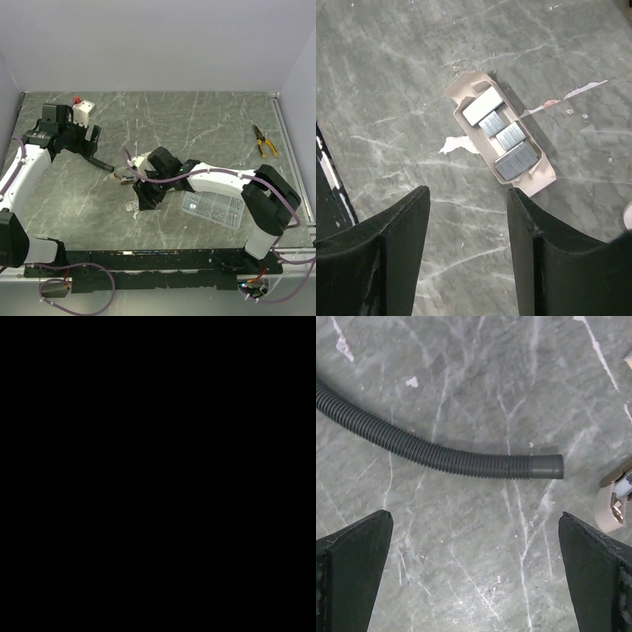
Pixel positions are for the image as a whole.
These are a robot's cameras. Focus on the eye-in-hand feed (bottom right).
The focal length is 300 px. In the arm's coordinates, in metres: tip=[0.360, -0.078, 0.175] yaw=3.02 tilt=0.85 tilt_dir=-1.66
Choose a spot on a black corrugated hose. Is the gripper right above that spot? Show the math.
Black corrugated hose: pixel (401, 446)
Where the gripper would land: (486, 492)
Gap right in the picture ≈ -0.082 m
Gap up in the picture ≈ 0.046 m
Picture right, in the arm's axes = (cos(yaw), sin(yaw)) = (cos(3.02), sin(3.02)) = (-0.993, 0.121)
Picture up, in the arm's axes = (-sin(yaw), cos(yaw)) = (-0.121, -0.993)
Move = gap right × picture right + gap up × picture up = -0.082 × (-0.993, 0.121) + 0.046 × (-0.121, -0.993) = (0.076, -0.056) m
New position = tip + move = (0.360, -0.078) + (0.076, -0.056) = (0.436, -0.134) m
Length of the move = √(0.076² + (-0.056)²) = 0.094 m
Lined up (within 0.02 m)? 0.094 ≥ 0.02, so no
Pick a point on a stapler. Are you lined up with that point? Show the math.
Stapler: pixel (628, 488)
Where the gripper would land: (486, 492)
Gap right in the picture ≈ 0.136 m
Gap up in the picture ≈ 0.009 m
Picture right, in the arm's axes = (cos(yaw), sin(yaw)) = (cos(3.02), sin(3.02)) = (-0.993, 0.121)
Picture up, in the arm's axes = (-sin(yaw), cos(yaw)) = (-0.121, -0.993)
Move = gap right × picture right + gap up × picture up = 0.136 × (-0.993, 0.121) + 0.009 × (-0.121, -0.993) = (-0.136, 0.008) m
New position = tip + move = (0.360, -0.078) + (-0.136, 0.008) = (0.224, -0.070) m
Length of the move = √((-0.136)² + 0.008²) = 0.136 m
Lined up (within 0.02 m)? 0.136 ≥ 0.02, so no
